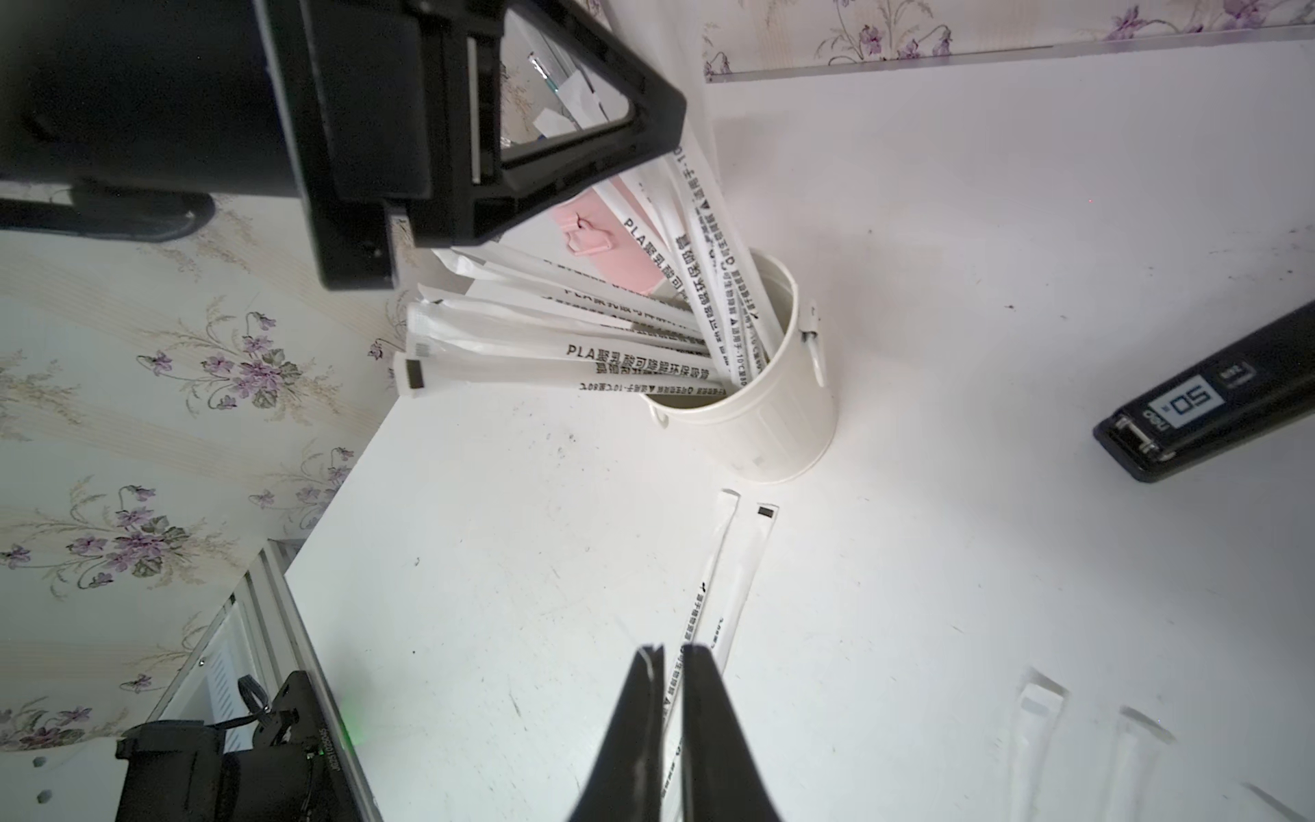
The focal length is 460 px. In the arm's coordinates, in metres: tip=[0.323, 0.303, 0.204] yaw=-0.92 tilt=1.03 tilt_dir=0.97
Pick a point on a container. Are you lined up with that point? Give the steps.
Container: at (764, 429)
Spot straight below the gripper: (834, 674)
Offset right in the picture: about -0.005 m
Offset up in the picture: about 0.106 m
Picture right, in the arm's axes = (cos(yaw), sin(yaw)) = (cos(-0.92), sin(-0.92)) = (0.606, -0.796)
Picture up, in the arm's axes = (-sin(yaw), cos(yaw)) = (0.796, 0.606)
Move = offset right * picture right + offset up * picture up = -0.005 * (0.606, -0.796) + 0.106 * (0.796, 0.606) = (0.081, 0.068) m
New position = tip + move = (0.323, 0.303) + (0.081, 0.068) = (0.404, 0.371) m
Distance to move = sqrt(0.081^2 + 0.068^2) = 0.106 m
Lined up (within 0.02 m)? 0.106 >= 0.02, so no
